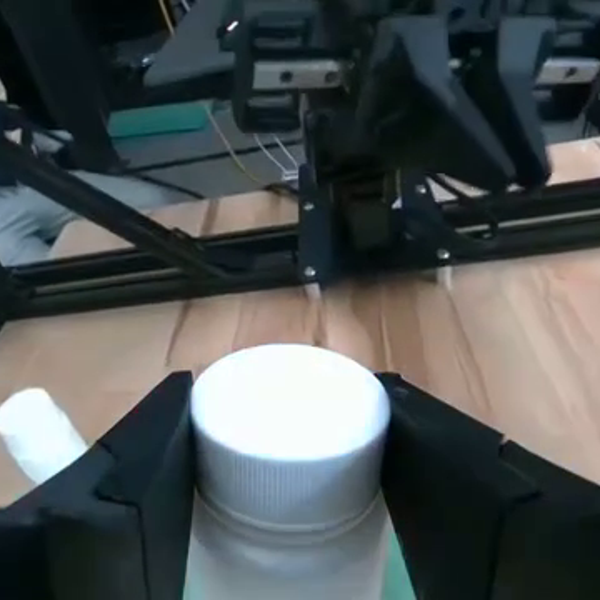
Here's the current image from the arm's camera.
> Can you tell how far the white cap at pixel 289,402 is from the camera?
9.2 cm
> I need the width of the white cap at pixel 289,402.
3.0 cm
